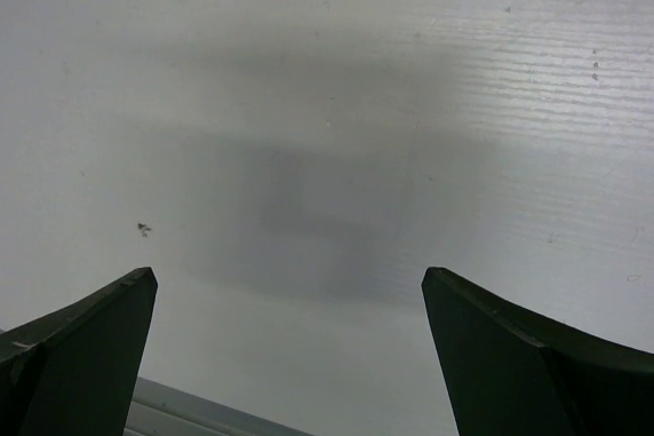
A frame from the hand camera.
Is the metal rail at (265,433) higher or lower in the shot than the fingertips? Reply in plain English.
In the shot, the metal rail at (265,433) appears lower than the fingertips.
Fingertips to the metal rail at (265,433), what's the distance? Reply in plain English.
0.188 metres in a straight line.
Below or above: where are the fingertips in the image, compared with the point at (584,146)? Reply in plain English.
In the image, the fingertips are below the point at (584,146).
